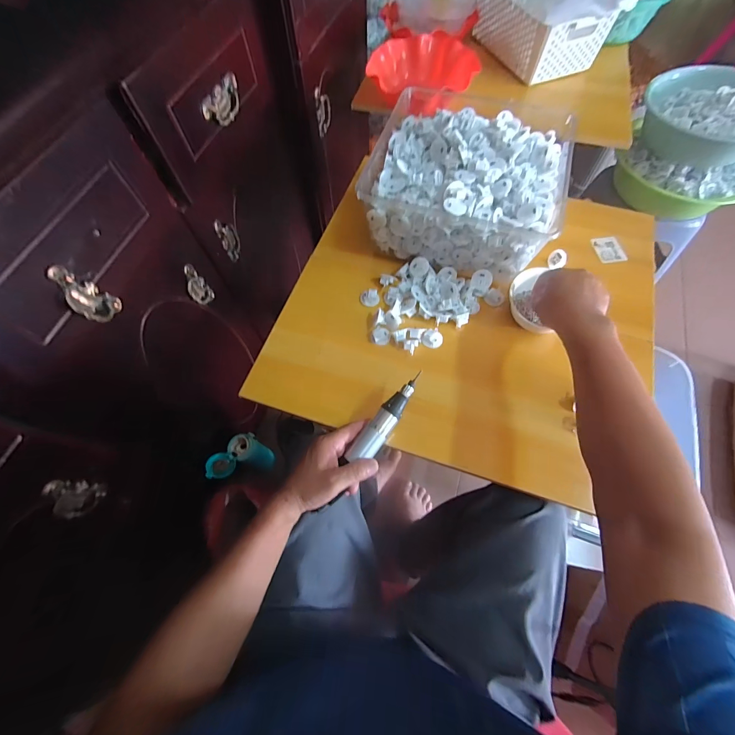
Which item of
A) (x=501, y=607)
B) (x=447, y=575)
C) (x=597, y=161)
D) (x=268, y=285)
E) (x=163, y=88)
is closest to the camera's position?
(x=163, y=88)

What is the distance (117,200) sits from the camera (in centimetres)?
40.7

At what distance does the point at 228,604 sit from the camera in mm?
371

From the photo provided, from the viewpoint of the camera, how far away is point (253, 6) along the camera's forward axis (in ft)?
1.691

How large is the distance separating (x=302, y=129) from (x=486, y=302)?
507mm

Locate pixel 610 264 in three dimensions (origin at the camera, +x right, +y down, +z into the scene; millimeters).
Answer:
(441, -187, 627)

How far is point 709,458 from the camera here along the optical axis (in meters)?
0.931

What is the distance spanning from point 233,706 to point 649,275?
81.1 cm

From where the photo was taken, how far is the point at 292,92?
0.641 meters

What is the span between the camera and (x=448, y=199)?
49.2 centimetres

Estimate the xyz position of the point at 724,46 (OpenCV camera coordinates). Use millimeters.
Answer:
(1609, -1449, 1556)

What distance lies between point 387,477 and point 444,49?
994 mm

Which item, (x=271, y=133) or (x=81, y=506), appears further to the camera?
(x=271, y=133)

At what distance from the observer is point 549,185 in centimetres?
54.0

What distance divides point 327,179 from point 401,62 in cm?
28.3

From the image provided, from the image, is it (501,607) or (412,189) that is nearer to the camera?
(501,607)

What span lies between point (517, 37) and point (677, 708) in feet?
3.435

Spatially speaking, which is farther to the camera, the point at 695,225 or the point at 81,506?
the point at 695,225

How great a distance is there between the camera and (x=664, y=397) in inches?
30.82

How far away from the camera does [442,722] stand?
28.8cm

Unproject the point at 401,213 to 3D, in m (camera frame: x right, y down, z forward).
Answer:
(0.052, -0.233, 0.523)

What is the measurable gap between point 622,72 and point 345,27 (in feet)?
2.120

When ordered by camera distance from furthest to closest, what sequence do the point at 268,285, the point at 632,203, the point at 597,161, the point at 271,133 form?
the point at 597,161
the point at 632,203
the point at 268,285
the point at 271,133
